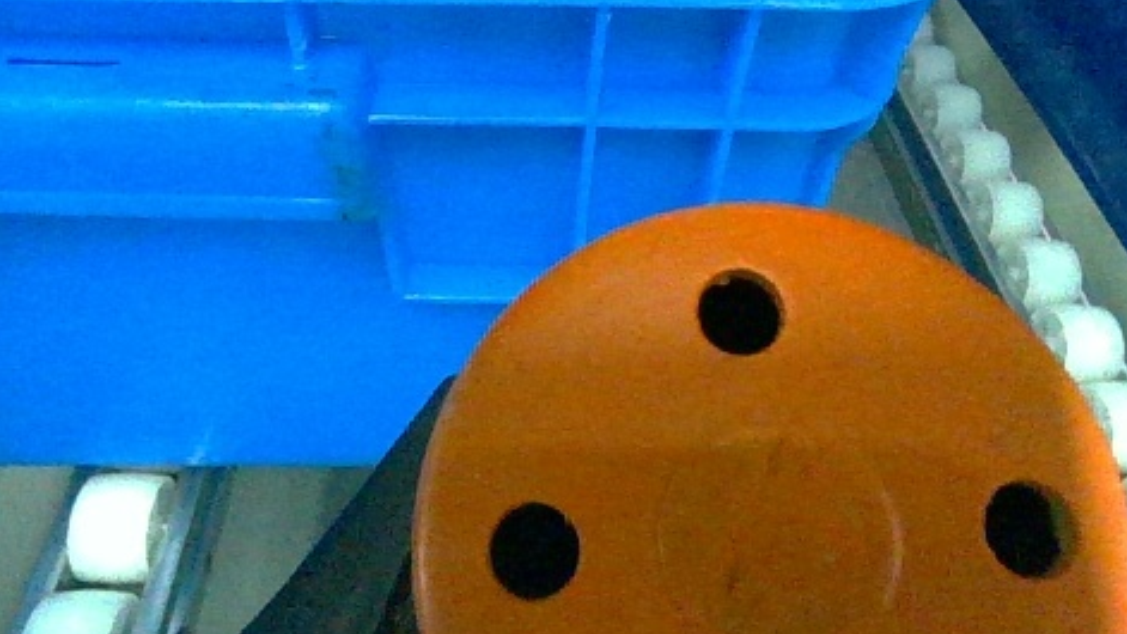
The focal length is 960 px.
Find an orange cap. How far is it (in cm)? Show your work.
Location: (776, 472)
Edges: (417, 492), (1125, 492)
Apparent size = 1125 - 417 = 708 px
Real size ~ 4.8 cm
Distance = focal length * real size / apparent size = 960 * 4.8 / 708 = 6.5 cm
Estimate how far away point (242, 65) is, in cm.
15.3
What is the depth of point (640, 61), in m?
0.162
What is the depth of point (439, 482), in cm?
6.5
